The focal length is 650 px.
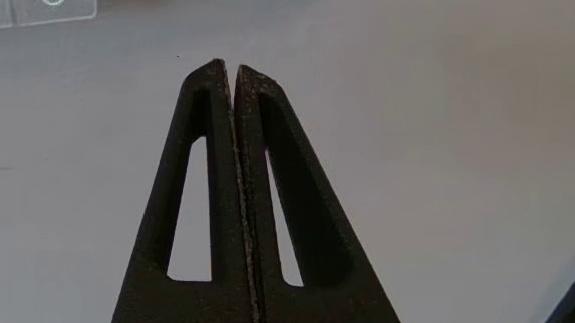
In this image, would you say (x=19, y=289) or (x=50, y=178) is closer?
(x=50, y=178)

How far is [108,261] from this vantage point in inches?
9.81

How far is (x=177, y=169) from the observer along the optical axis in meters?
0.106

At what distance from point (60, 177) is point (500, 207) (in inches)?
9.23

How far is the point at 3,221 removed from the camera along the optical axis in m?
0.215

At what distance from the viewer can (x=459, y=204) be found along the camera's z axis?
13.32 inches

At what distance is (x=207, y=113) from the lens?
0.114 meters

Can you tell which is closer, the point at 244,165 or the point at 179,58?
the point at 244,165

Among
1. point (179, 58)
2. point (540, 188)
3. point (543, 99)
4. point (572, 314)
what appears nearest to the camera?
point (179, 58)

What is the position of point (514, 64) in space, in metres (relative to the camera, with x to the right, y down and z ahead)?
(0.091, -0.040, 0.284)

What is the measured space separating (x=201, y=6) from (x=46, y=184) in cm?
8.0

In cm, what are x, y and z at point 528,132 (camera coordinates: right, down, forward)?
(10.9, -1.4, 32.2)

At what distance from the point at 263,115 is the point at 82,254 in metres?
0.152

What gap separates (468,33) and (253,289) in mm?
198

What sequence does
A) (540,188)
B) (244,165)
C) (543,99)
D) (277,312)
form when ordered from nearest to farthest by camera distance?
(277,312)
(244,165)
(543,99)
(540,188)

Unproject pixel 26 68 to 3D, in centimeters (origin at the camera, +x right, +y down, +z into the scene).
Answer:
(-7.7, -2.7, 18.2)

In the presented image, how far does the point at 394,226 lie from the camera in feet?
1.073

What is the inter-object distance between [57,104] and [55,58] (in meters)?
0.017

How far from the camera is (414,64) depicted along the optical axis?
257 millimetres

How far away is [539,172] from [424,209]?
0.066 m

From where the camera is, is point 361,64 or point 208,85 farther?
point 361,64

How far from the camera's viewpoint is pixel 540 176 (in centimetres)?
35.5

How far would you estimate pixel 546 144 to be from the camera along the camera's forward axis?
33.7 cm
